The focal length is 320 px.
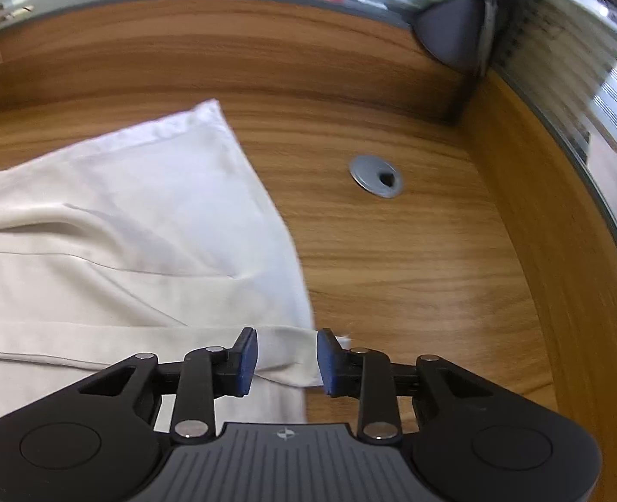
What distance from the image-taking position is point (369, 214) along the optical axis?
0.308 meters

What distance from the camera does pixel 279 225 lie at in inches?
10.75

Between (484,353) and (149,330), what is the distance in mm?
283

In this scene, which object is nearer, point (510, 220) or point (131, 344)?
point (131, 344)

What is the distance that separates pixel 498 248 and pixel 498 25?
0.977 ft

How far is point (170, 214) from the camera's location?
0.838 feet

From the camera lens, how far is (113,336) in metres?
0.191

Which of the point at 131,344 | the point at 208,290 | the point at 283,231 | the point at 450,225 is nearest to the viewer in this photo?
the point at 131,344

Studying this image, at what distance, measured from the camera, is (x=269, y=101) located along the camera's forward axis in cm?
37.6

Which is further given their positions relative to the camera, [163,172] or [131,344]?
[163,172]

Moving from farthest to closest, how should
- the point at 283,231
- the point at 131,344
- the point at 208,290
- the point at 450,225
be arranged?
the point at 450,225 > the point at 283,231 > the point at 208,290 > the point at 131,344

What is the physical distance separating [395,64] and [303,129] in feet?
0.551

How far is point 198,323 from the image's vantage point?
213 mm

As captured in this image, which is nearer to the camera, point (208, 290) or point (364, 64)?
point (208, 290)

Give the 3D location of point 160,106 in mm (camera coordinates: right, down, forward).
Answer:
(-177, -178, 335)

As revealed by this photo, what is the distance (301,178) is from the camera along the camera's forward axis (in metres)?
0.313

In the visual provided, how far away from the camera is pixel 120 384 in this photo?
0.077 metres

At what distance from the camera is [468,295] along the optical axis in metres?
0.285

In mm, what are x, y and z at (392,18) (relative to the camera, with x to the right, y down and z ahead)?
(110, -292, 320)

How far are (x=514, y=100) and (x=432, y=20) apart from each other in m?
0.145

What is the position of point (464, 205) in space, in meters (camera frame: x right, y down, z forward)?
(0.188, -0.055, 0.355)

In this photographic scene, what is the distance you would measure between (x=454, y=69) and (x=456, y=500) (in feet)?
1.608

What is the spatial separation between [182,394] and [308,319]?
0.546 feet
